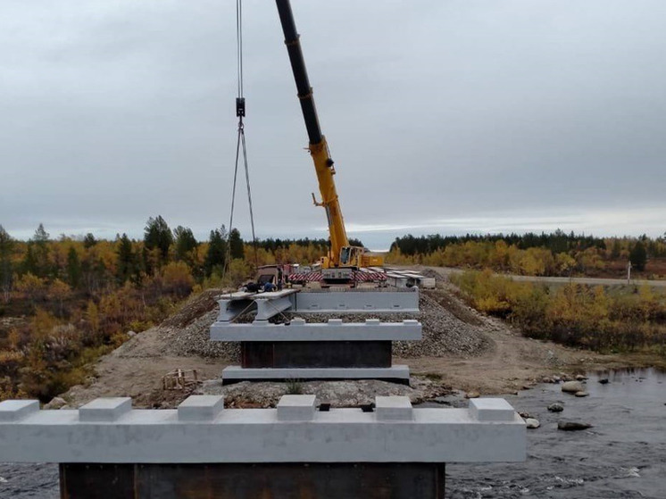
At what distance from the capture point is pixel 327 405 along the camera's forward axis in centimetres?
903

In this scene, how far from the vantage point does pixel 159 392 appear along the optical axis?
24.1 metres

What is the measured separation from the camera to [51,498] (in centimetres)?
1380

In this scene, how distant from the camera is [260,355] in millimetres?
21891

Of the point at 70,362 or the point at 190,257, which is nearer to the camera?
the point at 70,362

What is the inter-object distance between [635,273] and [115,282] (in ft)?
225

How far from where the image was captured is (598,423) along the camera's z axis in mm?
19734

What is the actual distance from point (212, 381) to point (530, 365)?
1741 cm

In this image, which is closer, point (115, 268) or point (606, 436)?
point (606, 436)

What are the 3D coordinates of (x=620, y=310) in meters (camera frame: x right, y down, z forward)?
(23.22, 4.90, 44.19)

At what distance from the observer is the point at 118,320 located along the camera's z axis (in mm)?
45500

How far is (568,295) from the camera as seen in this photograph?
4616 cm

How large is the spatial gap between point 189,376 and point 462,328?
677 inches

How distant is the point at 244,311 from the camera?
69.9 ft

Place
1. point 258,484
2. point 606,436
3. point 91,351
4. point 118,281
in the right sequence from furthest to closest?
point 118,281, point 91,351, point 606,436, point 258,484

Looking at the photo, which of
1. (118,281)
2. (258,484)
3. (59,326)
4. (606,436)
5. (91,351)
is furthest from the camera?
(118,281)

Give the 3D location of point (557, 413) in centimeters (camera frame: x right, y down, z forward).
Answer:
(860, 629, 2098)

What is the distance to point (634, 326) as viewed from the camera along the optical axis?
40.2 m

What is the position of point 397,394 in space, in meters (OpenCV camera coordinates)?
(2.50, 5.59, 21.19)

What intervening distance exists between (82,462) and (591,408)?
64.2ft

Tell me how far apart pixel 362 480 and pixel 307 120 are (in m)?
17.6

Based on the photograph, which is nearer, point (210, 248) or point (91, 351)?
point (91, 351)

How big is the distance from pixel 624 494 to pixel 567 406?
321 inches
